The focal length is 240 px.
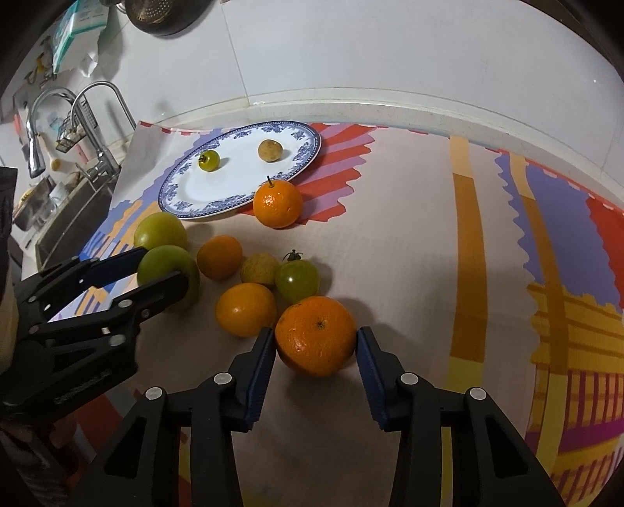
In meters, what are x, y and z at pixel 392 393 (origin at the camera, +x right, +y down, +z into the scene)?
(0.025, 0.042, 0.070)

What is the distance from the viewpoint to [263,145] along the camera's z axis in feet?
0.808

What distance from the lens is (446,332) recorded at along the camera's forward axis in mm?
128

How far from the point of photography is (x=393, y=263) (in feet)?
0.534

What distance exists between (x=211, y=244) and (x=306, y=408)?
127mm

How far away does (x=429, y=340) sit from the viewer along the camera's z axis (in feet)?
0.419

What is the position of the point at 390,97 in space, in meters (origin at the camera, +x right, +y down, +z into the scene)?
(0.097, -0.222, 0.244)

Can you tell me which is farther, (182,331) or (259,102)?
(259,102)

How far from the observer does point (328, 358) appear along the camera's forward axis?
0.334ft

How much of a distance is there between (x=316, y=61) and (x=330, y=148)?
0.138 m

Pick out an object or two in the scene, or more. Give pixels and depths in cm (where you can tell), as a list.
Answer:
- big dimpled orange (315, 335): 10.3 cm
- chrome tap (93, 138)

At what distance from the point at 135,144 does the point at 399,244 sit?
0.486 meters

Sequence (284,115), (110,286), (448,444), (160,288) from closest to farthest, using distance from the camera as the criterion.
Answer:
(448,444)
(160,288)
(110,286)
(284,115)

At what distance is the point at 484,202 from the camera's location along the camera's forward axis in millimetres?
185

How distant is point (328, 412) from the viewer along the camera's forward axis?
114 millimetres

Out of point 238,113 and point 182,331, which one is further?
point 238,113

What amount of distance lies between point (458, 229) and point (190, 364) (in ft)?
0.742

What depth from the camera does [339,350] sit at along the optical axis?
103 millimetres
